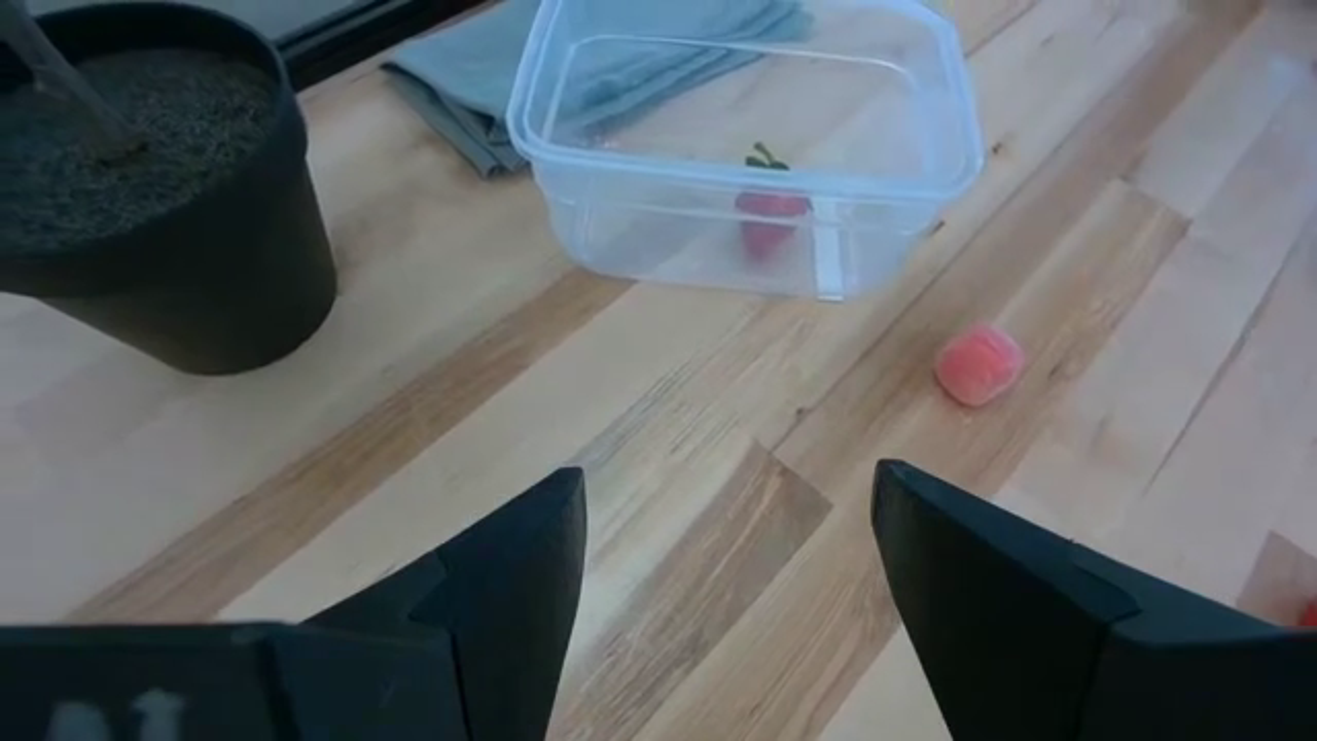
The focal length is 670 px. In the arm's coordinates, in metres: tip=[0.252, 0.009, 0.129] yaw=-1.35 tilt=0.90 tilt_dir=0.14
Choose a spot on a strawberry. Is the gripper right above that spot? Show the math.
Strawberry: at (766, 235)
Going straight down, the gripper lands at: (653, 648)
Gap right in the image ~ 0.038 m
Gap up in the image ~ 0.143 m
Image right, in the arm's axes = (cos(yaw), sin(yaw)) = (cos(-1.35), sin(-1.35)) = (0.219, -0.976)
Image up, in the arm's axes = (-sin(yaw), cos(yaw)) = (0.976, 0.219)
Move = gap right * image right + gap up * image up = 0.038 * (0.219, -0.976) + 0.143 * (0.976, 0.219) = (0.148, -0.006) m
Target = tip + move = (0.252, 0.009) + (0.148, -0.006) = (0.400, 0.003) m
Distance to move = sqrt(0.148**2 + (-0.006)**2) = 0.148 m
Lined up (within 0.02 m)? 0.148 >= 0.02, so no
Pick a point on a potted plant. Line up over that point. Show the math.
Potted plant: at (161, 227)
Going straight down, the gripper lands at: (653, 648)
Gap right in the image ~ -0.157 m
Gap up in the image ~ 0.102 m
Image right, in the arm's axes = (cos(yaw), sin(yaw)) = (cos(-1.35), sin(-1.35)) = (0.219, -0.976)
Image up, in the arm's axes = (-sin(yaw), cos(yaw)) = (0.976, 0.219)
Move = gap right * image right + gap up * image up = -0.157 * (0.219, -0.976) + 0.102 * (0.976, 0.219) = (0.065, 0.176) m
Target = tip + move = (0.252, 0.009) + (0.065, 0.176) = (0.317, 0.185) m
Distance to move = sqrt(0.065**2 + 0.176**2) = 0.188 m
Lined up before the move (within 0.02 m)? 0.188 >= 0.02, so no
